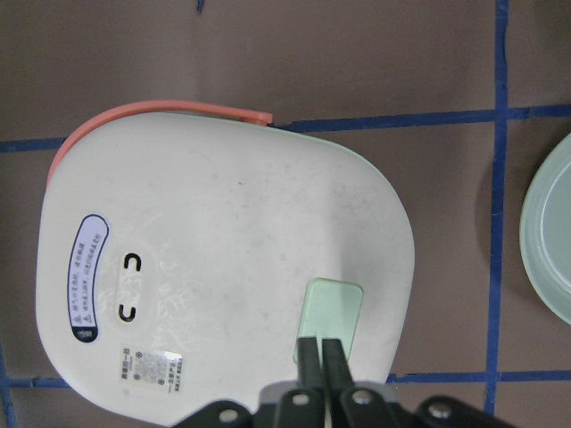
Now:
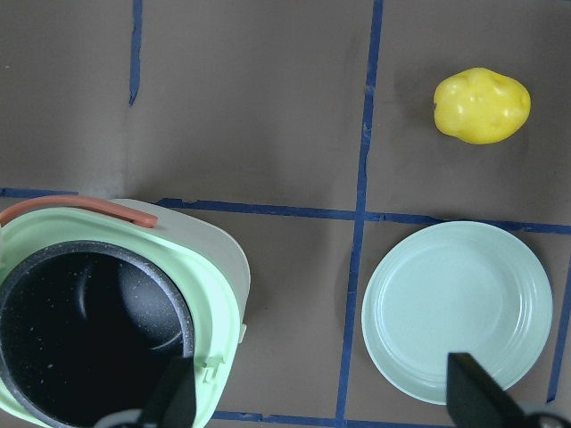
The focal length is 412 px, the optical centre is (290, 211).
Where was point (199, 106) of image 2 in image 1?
[283, 1]
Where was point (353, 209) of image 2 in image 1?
[492, 106]
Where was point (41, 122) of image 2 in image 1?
[96, 51]
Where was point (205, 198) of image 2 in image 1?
[302, 118]
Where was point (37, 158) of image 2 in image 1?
[96, 96]
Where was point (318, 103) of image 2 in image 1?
out of view
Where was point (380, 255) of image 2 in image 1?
[531, 163]
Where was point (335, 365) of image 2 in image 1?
[481, 307]
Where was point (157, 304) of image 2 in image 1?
hidden
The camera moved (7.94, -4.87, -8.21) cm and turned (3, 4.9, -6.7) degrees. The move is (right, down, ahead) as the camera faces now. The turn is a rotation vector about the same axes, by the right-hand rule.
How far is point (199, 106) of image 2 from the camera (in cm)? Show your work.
In image 1: (283, 1)
Lens distortion: small
Corrected for the turn = (283, 1) rotated by (-3, -4.9, 6.7) degrees = (271, 26)
Disparity in y = 26 - 106 = -80 px
Pixels from centre = 26 - 211 = -185 px
Depth = (focal length * move down - pixels from centre * move ahead) / disparity = (412 * (-4.87) - (-185) * (-8.21)) / (-80) = (-2006.44 - 1518.85) / (-80) = -3525.29 / (-80) = 44.1 cm
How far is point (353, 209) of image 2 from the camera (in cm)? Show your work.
In image 1: (492, 106)
Lens distortion: small
Corrected for the turn = (492, 106) rotated by (-3, -4.9, 6.7) degrees = (457, 153)
Disparity in x = 457 - 353 = 104 px
Pixels from centre = 457 - 290 = 167 px
Depth = (focal length * move right - pixels from centre * move ahead) / disparity = (412 * 7.94 - 167 * (-8.21)) / 104 = (3271.28 - (-1371.07)) / 104 = 4642.35 / 104 = 44.6 cm
